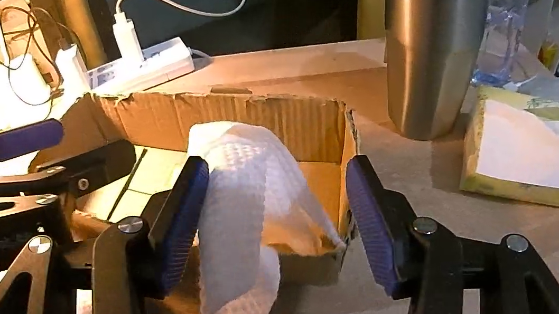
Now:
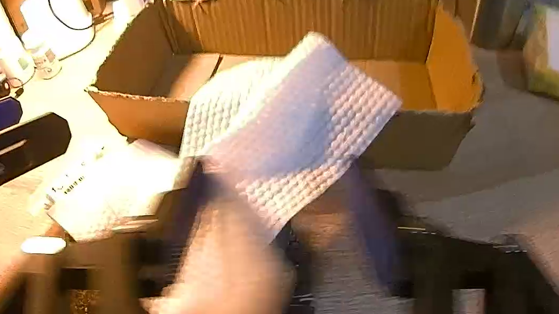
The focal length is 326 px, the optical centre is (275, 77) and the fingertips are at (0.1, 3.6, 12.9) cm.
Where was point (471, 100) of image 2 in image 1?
[345, 235]
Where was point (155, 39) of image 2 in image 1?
[87, 129]
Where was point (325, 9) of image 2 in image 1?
[230, 113]
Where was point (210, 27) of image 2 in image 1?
[133, 122]
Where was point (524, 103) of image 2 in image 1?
[453, 207]
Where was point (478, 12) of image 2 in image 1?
[407, 105]
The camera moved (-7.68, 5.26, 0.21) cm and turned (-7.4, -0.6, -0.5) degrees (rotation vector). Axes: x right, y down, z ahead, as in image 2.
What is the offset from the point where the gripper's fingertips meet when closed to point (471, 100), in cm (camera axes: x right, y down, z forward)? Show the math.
In image 1: (345, 235)
Lens distortion: too large to triangulate
Depth by eye ≈ 16.6 cm
Right of the camera ≈ 11.4 cm
Down from the camera ≈ 1.3 cm
Offset = (right, down, depth) - fingertips = (11.4, 1.3, 16.6) - (0.1, 3.6, 12.9) = (11.3, -2.3, 3.7) cm
Is that point where the fingertips would close? no
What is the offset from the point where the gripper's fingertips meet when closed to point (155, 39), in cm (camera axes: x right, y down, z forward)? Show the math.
In image 1: (87, 129)
Lens distortion: too large to triangulate
Depth by eye ≈ 29.9 cm
Right of the camera ≈ -11.6 cm
Down from the camera ≈ -3.7 cm
Offset = (right, down, depth) - fingertips = (-11.6, -3.7, 29.9) - (0.1, 3.6, 12.9) = (-11.7, -7.3, 17.0) cm
Is that point where the fingertips would close? no
